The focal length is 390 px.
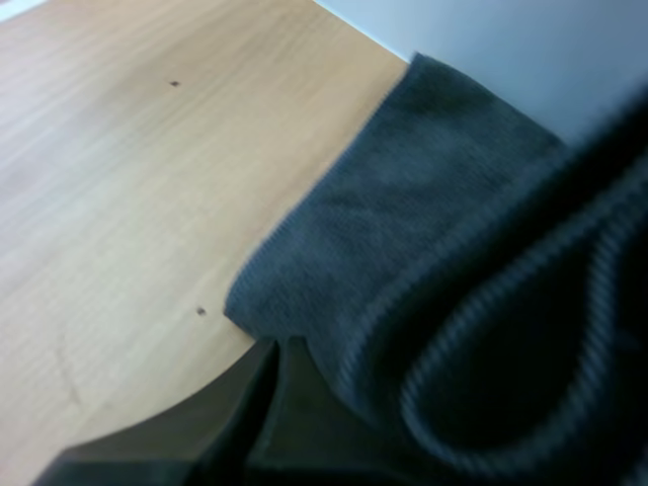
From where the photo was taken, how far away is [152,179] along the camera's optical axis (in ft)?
0.632

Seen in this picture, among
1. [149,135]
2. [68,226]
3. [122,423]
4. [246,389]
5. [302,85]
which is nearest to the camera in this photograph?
[246,389]

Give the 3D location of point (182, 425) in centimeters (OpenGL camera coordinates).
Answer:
(-2.3, -2.9, -6.3)

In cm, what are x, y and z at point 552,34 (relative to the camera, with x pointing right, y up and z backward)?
(10.9, 10.3, -18.9)

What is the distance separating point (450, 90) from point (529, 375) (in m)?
0.156

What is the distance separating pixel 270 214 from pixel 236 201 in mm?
18

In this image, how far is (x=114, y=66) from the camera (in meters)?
0.218

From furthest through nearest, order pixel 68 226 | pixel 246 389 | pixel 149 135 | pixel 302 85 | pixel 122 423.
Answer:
pixel 302 85
pixel 149 135
pixel 68 226
pixel 122 423
pixel 246 389

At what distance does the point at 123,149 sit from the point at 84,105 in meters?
0.036

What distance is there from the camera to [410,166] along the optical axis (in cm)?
20.5

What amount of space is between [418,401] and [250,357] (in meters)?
0.082

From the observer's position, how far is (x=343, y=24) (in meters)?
0.257

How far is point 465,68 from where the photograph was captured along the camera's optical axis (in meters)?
0.230

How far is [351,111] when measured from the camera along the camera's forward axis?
8.96 inches

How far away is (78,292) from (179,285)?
1.64 inches

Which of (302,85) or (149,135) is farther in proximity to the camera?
(302,85)

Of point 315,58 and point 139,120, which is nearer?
point 139,120

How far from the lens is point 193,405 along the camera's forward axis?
2.84 inches

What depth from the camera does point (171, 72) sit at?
0.222m

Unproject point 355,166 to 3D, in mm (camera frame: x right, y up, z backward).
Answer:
(14, 41, -202)

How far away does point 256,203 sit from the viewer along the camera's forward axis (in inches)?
7.69

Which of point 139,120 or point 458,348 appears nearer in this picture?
point 458,348

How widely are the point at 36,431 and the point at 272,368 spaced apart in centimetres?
11.2
